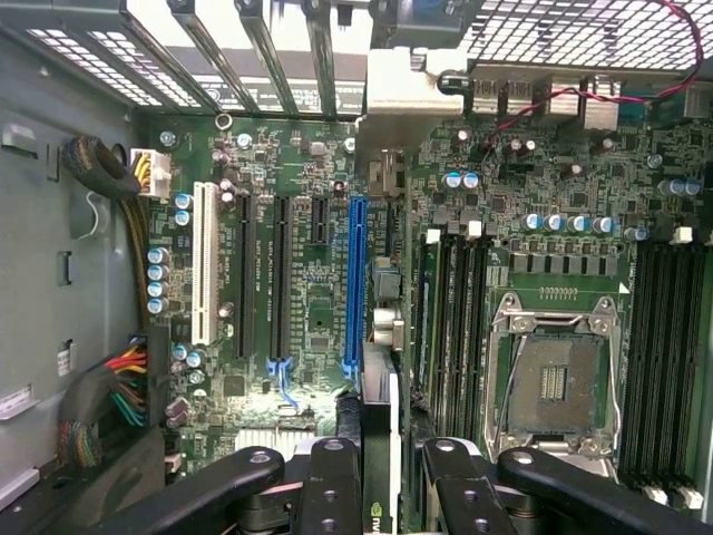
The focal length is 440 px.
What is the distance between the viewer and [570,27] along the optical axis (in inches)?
6.61

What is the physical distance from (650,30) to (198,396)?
272 mm

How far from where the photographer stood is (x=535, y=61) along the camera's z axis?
0.202m

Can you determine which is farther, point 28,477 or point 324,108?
point 324,108

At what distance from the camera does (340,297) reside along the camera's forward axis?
0.806ft

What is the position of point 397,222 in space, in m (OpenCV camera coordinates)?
(0.023, -0.028, 0.242)

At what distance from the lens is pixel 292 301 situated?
245 mm

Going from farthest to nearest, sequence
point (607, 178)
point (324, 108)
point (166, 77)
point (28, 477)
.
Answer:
point (607, 178) → point (324, 108) → point (166, 77) → point (28, 477)

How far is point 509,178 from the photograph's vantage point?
243mm

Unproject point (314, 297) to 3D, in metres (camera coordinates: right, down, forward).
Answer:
(-0.023, 0.014, 0.245)

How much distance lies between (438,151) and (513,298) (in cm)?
9.2

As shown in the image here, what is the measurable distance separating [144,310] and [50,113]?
0.109 m

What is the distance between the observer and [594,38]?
17.6 centimetres

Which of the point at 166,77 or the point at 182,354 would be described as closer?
the point at 166,77

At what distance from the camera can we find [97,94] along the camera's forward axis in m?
0.199

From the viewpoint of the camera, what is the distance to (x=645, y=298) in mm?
248

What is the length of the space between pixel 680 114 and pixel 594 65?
61mm

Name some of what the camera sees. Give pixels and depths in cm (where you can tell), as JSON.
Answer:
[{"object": "CPU socket", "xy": [552, 378], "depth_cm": 25.0}, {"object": "gpu", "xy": [380, 428]}]
